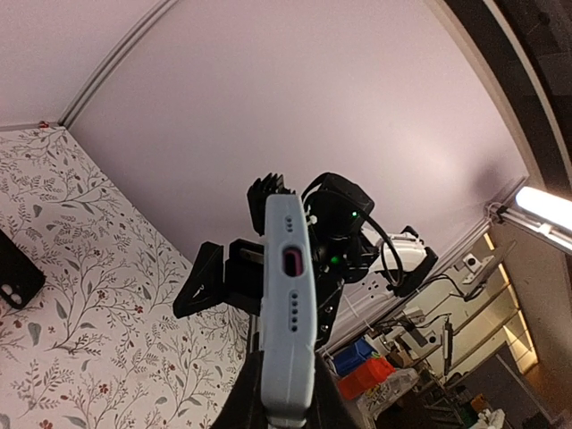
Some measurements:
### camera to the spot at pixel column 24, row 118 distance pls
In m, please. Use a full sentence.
From the lens, the spot at pixel column 24, row 118 is about 0.486 m away.

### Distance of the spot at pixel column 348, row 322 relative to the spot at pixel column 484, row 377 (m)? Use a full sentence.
The distance of the spot at pixel column 484, row 377 from the spot at pixel column 348, row 322 is about 3.199 m.

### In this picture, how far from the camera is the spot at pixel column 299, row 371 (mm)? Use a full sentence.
The spot at pixel column 299, row 371 lies at roughly 60 mm from the camera.

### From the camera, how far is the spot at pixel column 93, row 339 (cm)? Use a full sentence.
The camera is separated from the spot at pixel column 93, row 339 by 34.6 cm.

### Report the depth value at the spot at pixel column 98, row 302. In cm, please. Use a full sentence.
The spot at pixel column 98, row 302 appears at a camera distance of 40.2 cm.

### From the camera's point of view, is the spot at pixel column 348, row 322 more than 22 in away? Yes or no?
yes

